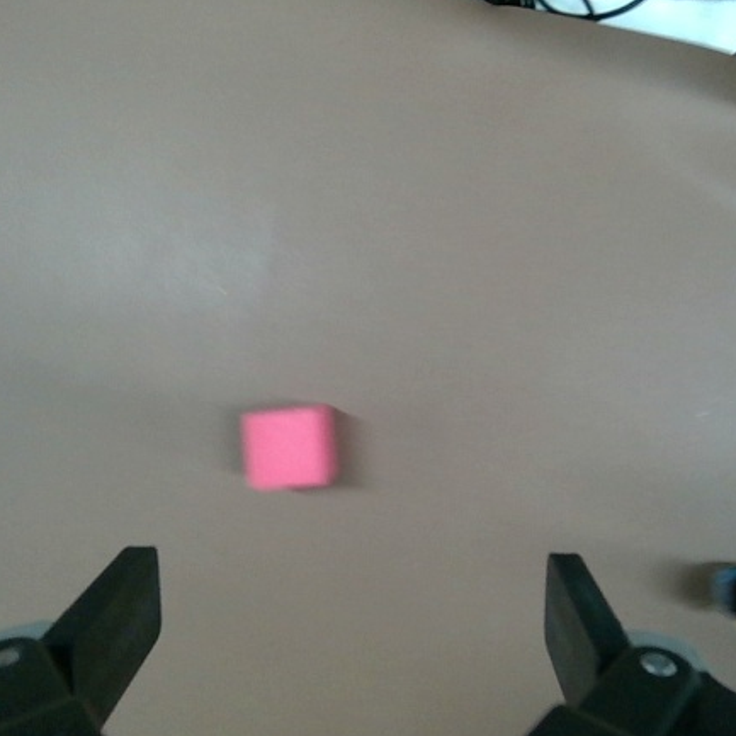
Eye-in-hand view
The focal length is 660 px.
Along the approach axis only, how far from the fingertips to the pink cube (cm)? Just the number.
35.5

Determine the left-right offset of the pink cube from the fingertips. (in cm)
left 7.3

